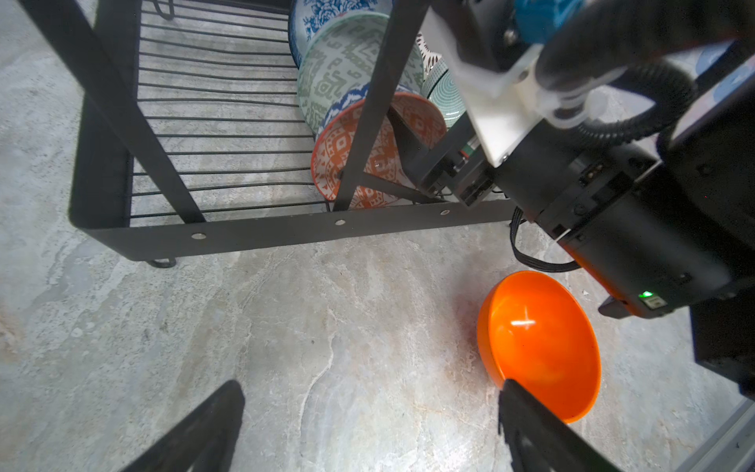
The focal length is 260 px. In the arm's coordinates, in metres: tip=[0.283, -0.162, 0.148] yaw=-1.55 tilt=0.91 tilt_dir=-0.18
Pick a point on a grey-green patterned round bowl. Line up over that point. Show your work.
Grey-green patterned round bowl: at (339, 59)
Spot straight below the gripper: (324, 380)
Offset right in the picture ≈ -0.013 m (measured in the arm's xy plane; from this camera angle, the point appears right of the landing spot)
Offset up in the picture ≈ 0.220 m
Picture right, in the arm's axes = (cos(yaw), sin(yaw)) = (cos(-1.55), sin(-1.55)) = (0.021, -1.000)
Picture up, in the arm's axes = (-sin(yaw), cos(yaw)) = (1.000, 0.021)
Move = offset right × picture right + offset up × picture up = -0.013 × (0.021, -1.000) + 0.220 × (1.000, 0.021) = (0.220, 0.018) m
New position = tip + move = (0.283, -0.162) + (0.220, 0.018) = (0.503, -0.144) m
Distance to move = √(0.220² + 0.018²) = 0.221 m
Already lined up (within 0.02 m)? 0.221 ≥ 0.02, so no
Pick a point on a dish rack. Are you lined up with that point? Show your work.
Dish rack: at (169, 79)
Spot straight below the gripper: (324, 380)
Offset right in the picture ≈ -0.176 m
Offset up in the picture ≈ 0.261 m
Picture right, in the arm's axes = (cos(yaw), sin(yaw)) = (cos(-1.55), sin(-1.55)) = (0.021, -1.000)
Picture up, in the arm's axes = (-sin(yaw), cos(yaw)) = (1.000, 0.021)
Move = offset right × picture right + offset up × picture up = -0.176 × (0.021, -1.000) + 0.261 × (1.000, 0.021) = (0.257, 0.181) m
New position = tip + move = (0.283, -0.162) + (0.257, 0.181) = (0.540, 0.019) m
Distance to move = √(0.257² + 0.181²) = 0.314 m
Lined up (within 0.02 m)? 0.314 ≥ 0.02, so no
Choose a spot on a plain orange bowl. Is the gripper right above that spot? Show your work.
Plain orange bowl: at (536, 336)
Spot straight below the gripper: (324, 380)
Offset right in the picture ≈ 0.198 m
Offset up in the picture ≈ 0.033 m
Picture right, in the arm's axes = (cos(yaw), sin(yaw)) = (cos(-1.55), sin(-1.55)) = (0.021, -1.000)
Picture up, in the arm's axes = (-sin(yaw), cos(yaw)) = (1.000, 0.021)
Move = offset right × picture right + offset up × picture up = 0.198 × (0.021, -1.000) + 0.033 × (1.000, 0.021) = (0.037, -0.197) m
New position = tip + move = (0.283, -0.162) + (0.037, -0.197) = (0.320, -0.359) m
Distance to move = √(0.037² + (-0.197)²) = 0.200 m
Lined up (within 0.02 m)? 0.200 ≥ 0.02, so no
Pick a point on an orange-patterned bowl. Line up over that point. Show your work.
Orange-patterned bowl: at (420, 113)
Spot straight below the gripper: (324, 380)
Offset right in the picture ≈ 0.048 m
Offset up in the picture ≈ 0.170 m
Picture right, in the arm's axes = (cos(yaw), sin(yaw)) = (cos(-1.55), sin(-1.55)) = (0.021, -1.000)
Picture up, in the arm's axes = (-sin(yaw), cos(yaw)) = (1.000, 0.021)
Move = offset right × picture right + offset up × picture up = 0.048 × (0.021, -1.000) + 0.170 × (1.000, 0.021) = (0.171, -0.044) m
New position = tip + move = (0.283, -0.162) + (0.171, -0.044) = (0.454, -0.206) m
Distance to move = √(0.171² + (-0.044)²) = 0.177 m
Already lined up (within 0.02 m)? 0.177 ≥ 0.02, so no
